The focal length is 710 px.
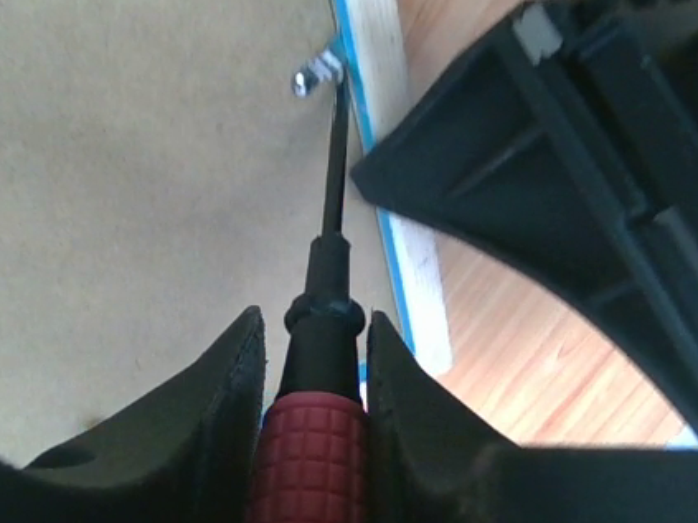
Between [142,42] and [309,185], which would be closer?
[142,42]

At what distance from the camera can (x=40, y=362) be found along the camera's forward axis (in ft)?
0.687

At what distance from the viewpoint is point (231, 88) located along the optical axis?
0.192 meters

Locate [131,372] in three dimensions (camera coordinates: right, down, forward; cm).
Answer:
(-6.9, 3.5, 22.6)

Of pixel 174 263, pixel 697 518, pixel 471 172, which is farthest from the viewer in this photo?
pixel 174 263

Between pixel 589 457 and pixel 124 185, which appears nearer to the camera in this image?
pixel 589 457

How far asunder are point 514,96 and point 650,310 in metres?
0.054

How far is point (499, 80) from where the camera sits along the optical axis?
155mm

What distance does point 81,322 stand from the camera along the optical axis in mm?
208

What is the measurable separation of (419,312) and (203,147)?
10.0 cm

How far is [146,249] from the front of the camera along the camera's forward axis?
0.672 feet

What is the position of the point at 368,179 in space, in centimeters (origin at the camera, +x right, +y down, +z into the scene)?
(0.6, -2.4, 20.8)

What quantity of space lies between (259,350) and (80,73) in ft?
0.298

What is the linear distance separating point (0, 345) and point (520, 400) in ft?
0.762

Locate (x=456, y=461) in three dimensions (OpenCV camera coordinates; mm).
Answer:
(11, 21, 74)

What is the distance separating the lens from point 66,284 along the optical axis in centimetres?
20.0

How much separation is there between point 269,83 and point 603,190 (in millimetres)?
99

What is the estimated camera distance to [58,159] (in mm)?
181

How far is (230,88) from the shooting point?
19.2cm

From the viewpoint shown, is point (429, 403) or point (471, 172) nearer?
point (429, 403)

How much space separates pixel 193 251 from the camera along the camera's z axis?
21.2 cm

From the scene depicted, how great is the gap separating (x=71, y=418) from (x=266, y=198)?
94mm

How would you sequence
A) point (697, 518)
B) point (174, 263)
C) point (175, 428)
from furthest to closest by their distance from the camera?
point (174, 263) > point (175, 428) > point (697, 518)
